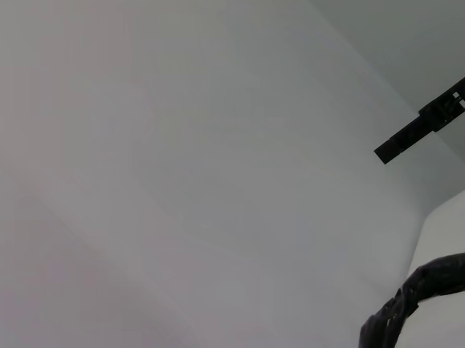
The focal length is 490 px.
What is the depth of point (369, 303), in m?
0.593
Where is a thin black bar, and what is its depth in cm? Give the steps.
Position in the image: (438, 115)
Endpoints: (436, 98), (452, 120)
Size in the image = sqrt((452 - 436)**2 + (120 - 98)**2) = 27 px
Physical size ~ 4.0 cm
Depth = focal length * physical size / size in the image = 490 * 4.0 / 27 = 72.6 cm
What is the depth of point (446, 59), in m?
0.951
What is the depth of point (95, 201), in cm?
43.7
